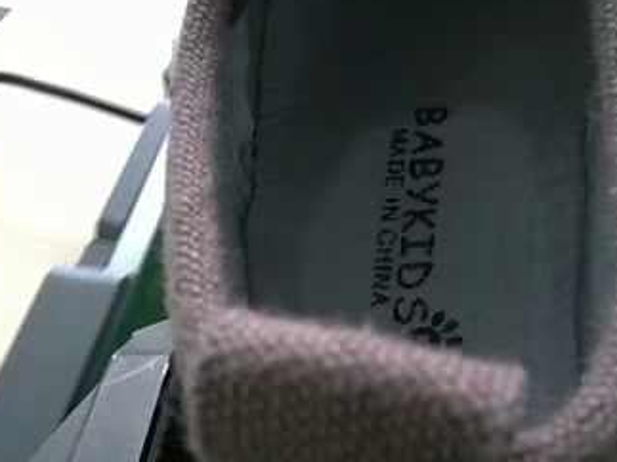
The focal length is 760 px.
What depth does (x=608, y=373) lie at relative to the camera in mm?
59

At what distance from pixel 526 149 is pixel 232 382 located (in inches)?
2.36

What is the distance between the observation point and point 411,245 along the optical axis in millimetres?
104

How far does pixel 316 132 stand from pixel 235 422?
60 millimetres

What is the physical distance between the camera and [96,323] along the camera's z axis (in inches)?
4.85

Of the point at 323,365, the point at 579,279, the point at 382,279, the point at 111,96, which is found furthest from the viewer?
the point at 111,96

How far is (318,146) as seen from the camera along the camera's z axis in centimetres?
10.7

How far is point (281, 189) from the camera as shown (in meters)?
0.10

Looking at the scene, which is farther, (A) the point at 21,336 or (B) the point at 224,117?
(A) the point at 21,336

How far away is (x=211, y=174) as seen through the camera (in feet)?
0.24

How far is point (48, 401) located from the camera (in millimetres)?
114

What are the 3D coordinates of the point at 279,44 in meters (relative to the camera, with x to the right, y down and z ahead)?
(-0.004, -0.025, 0.103)

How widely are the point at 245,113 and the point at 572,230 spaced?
0.04 m

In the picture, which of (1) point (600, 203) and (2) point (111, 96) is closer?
(1) point (600, 203)

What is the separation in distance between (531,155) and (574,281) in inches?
1.03

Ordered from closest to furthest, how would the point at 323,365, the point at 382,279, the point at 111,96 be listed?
the point at 323,365 < the point at 382,279 < the point at 111,96

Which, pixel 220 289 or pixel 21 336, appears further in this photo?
pixel 21 336

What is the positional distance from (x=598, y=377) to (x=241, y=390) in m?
0.03

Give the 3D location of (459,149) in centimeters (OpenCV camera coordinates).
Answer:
(2.1, -1.1, 10.6)

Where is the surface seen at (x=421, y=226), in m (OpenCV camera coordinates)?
(0.016, -0.001, 0.105)

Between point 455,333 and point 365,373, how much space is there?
0.153 feet

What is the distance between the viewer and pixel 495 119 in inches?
4.06

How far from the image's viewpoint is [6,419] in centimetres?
11.4
